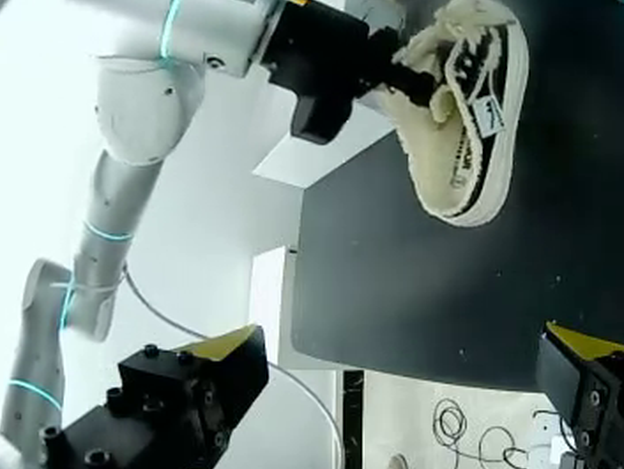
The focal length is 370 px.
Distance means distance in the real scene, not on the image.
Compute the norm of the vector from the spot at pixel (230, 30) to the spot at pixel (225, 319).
About 1.54m
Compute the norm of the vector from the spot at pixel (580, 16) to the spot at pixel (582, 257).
About 0.27m
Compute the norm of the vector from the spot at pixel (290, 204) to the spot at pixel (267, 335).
About 0.68m
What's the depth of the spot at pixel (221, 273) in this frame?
About 1.67m
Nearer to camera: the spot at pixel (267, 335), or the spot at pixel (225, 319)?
The spot at pixel (267, 335)
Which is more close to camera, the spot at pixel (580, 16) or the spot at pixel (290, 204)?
The spot at pixel (580, 16)
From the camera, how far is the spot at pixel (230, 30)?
About 0.25m
